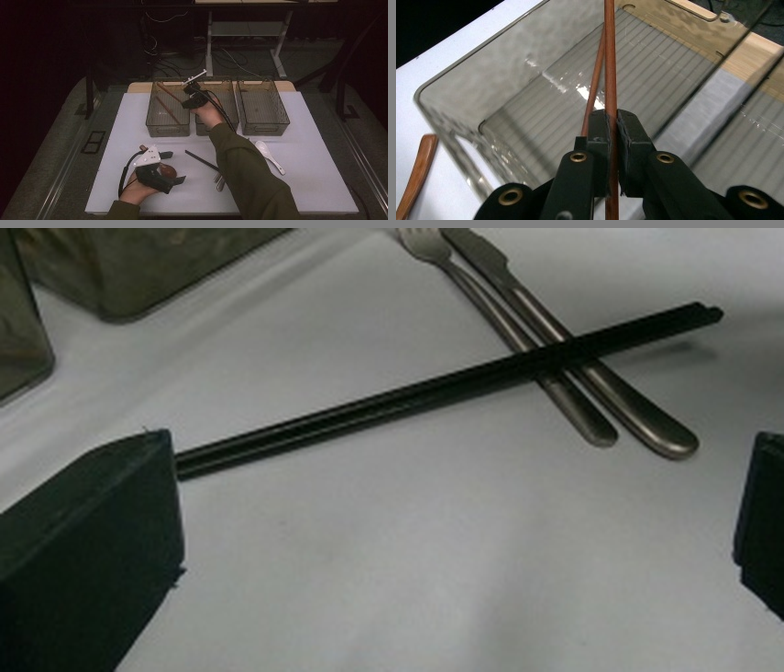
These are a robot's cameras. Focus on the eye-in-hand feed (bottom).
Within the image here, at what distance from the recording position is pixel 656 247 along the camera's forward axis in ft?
1.056

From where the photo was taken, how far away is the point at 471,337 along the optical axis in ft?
0.789

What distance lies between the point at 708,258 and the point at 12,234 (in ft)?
1.113

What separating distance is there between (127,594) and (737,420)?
231 mm

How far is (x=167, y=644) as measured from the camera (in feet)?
0.469

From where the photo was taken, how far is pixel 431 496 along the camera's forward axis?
7.17 inches

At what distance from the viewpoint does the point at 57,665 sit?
0.213 feet

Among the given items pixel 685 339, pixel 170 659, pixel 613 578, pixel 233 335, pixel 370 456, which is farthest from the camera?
pixel 685 339

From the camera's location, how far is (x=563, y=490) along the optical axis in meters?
0.190

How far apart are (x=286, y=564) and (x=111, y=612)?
0.285ft

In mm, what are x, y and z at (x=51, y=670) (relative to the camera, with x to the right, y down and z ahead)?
(-37, 24, 64)

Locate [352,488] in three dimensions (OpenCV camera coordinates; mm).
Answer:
(-12, 12, 181)

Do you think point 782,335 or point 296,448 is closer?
point 296,448

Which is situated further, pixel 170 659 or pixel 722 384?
pixel 722 384

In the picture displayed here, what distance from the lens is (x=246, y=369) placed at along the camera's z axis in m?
0.211

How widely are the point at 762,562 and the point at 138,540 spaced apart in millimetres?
84

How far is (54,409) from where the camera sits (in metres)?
0.188

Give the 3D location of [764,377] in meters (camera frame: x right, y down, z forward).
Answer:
(0.166, -0.032, 0.248)

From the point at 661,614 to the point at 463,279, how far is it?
16.8 centimetres

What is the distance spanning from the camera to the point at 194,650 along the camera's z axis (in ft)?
0.468

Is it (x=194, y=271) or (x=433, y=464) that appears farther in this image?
(x=194, y=271)

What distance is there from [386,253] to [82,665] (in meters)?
0.246

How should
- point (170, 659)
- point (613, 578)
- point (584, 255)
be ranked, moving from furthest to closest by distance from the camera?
1. point (584, 255)
2. point (613, 578)
3. point (170, 659)
